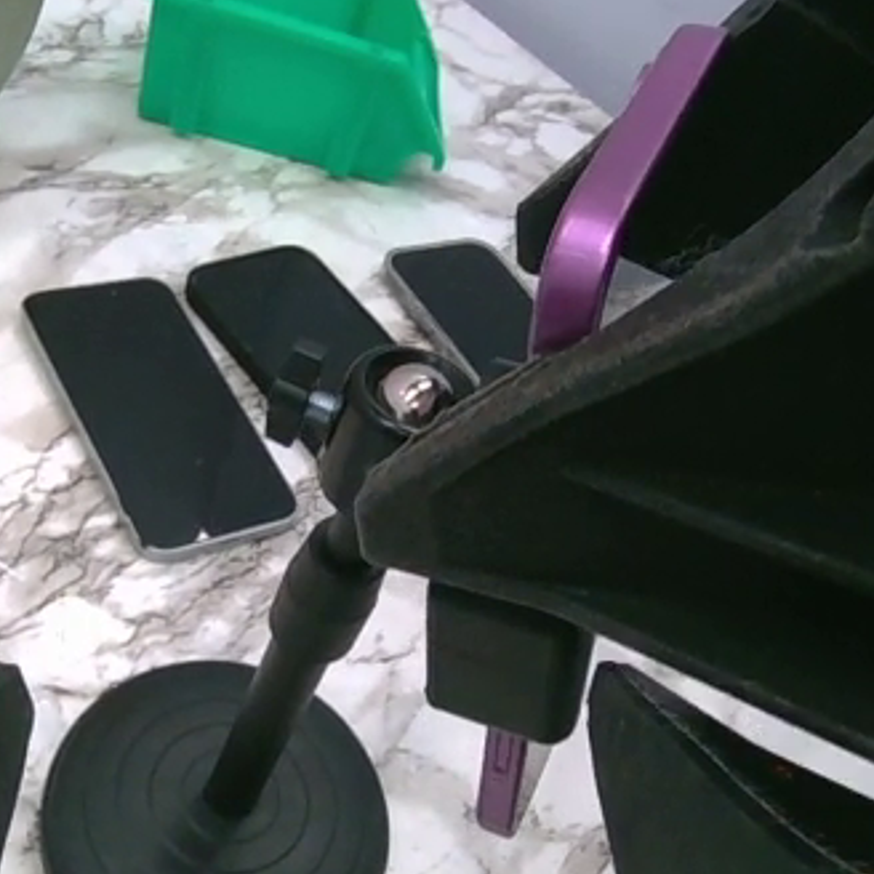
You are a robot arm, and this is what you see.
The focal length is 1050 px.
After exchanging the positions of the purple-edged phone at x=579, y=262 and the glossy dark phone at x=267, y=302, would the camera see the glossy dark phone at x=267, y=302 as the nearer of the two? yes
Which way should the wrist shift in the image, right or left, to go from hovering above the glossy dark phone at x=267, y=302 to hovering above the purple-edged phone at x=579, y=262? right
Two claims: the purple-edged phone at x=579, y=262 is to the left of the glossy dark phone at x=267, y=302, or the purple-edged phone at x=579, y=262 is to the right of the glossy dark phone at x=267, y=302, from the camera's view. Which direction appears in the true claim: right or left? right
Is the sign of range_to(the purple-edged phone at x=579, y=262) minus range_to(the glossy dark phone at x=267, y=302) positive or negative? negative
